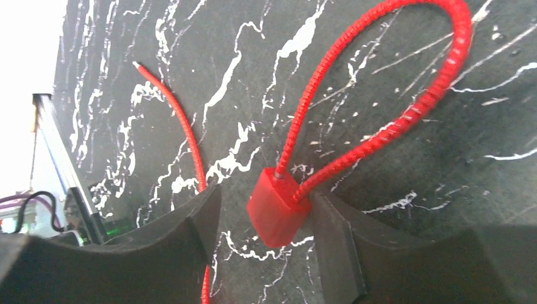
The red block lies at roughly 14.0 cm from the camera.
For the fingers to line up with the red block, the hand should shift 0.7 cm to the right.
